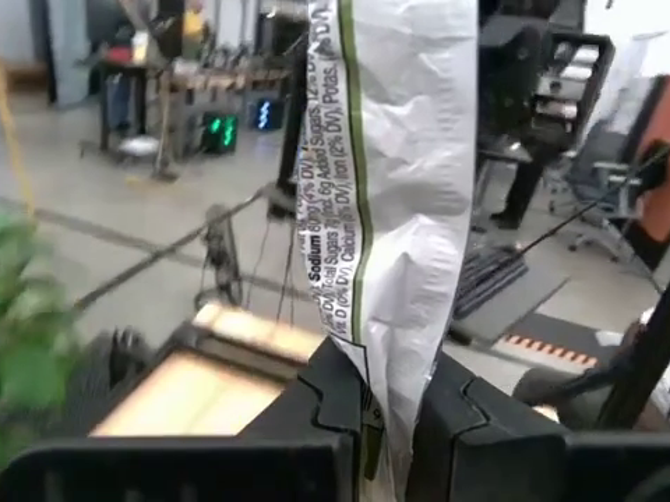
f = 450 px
Check the photo: how much farther is the point at (197, 218) than the point at (434, 326)? Round it. Tell me briefly.
=> About 12 ft further away.
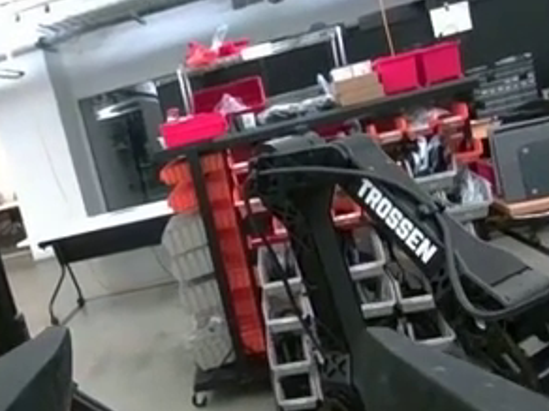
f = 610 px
Check the photo: how much farther is the point at (271, 0) than the point at (215, 327)? Round it. Tell me briefly.
=> About 7 ft further away.
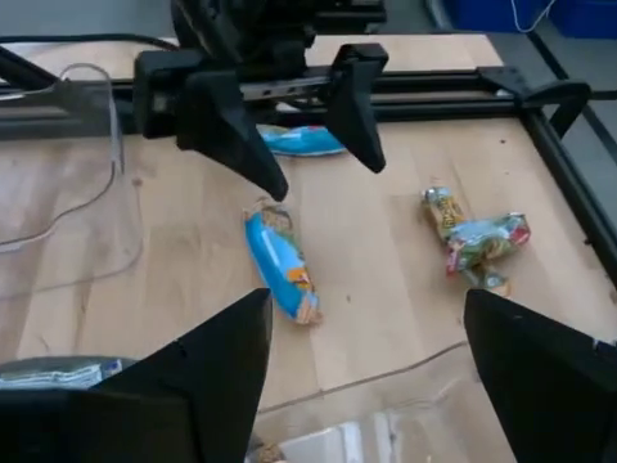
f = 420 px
Check the photo: how much farther is the point at (603, 158) than the point at (183, 371)? Round it. Tell me briefly.
=> About 5 ft further away.
